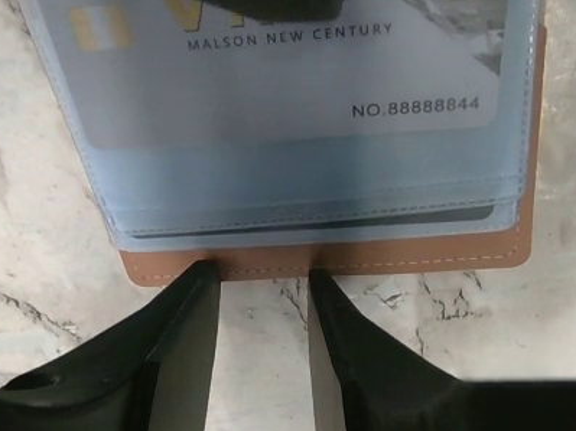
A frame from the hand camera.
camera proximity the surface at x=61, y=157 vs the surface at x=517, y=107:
the surface at x=517, y=107
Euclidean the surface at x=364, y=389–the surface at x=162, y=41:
76 millimeters
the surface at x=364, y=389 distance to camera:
71 millimeters
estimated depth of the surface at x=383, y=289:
151 millimeters
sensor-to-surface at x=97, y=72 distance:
114 millimeters
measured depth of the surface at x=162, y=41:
109 millimeters
